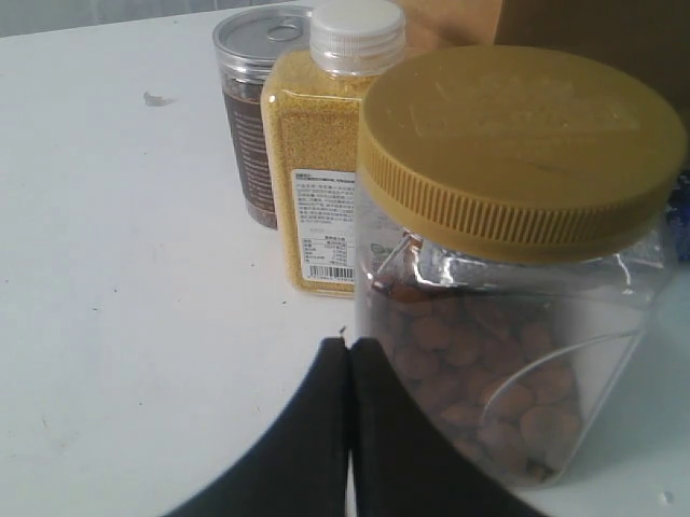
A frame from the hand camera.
The forward distance from the fingertips along the gripper's axis to the jar at 519,169 is 29 mm.
The forward distance from the fingertips along the gripper's axis to the bottle at 315,88 is 128 mm.
Relative to the jaws, the side-to-side position of the bottle at 315,88 is 13 mm to the left.
The lateral shift required before the jaws line up with the jar at 519,169 is 42 mm to the right.
The vertical component of the jar at 519,169's offset from the gripper axis, in the wrist image, is 40 mm up.
